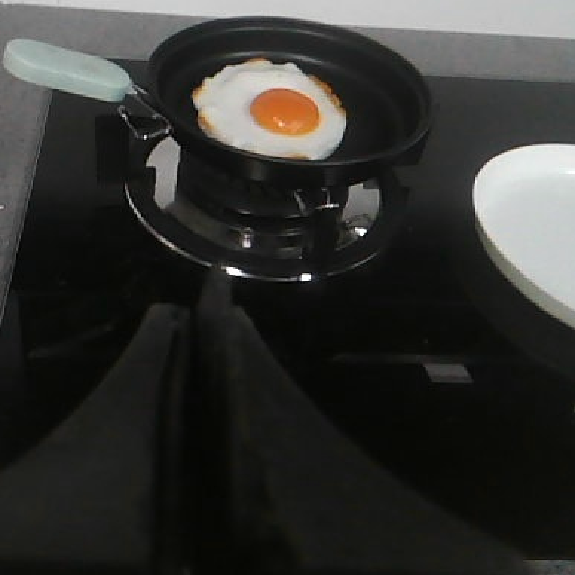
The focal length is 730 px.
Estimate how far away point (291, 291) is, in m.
0.405
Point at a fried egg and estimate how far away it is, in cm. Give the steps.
Position in the image: (259, 106)
Opposite edges: (193, 98), (345, 117)
Size in pixels = sqrt((345 - 193)^2 + (117 - 98)^2) = 153 px
Real size ≈ 8.9 cm
Distance = focal length * real size / size in pixels = 730 * 8.9 / 153 = 42.5 cm
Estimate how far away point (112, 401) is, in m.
0.089
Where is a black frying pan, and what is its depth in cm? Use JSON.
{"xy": [382, 91], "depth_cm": 45.3}
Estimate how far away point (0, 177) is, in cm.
47.1
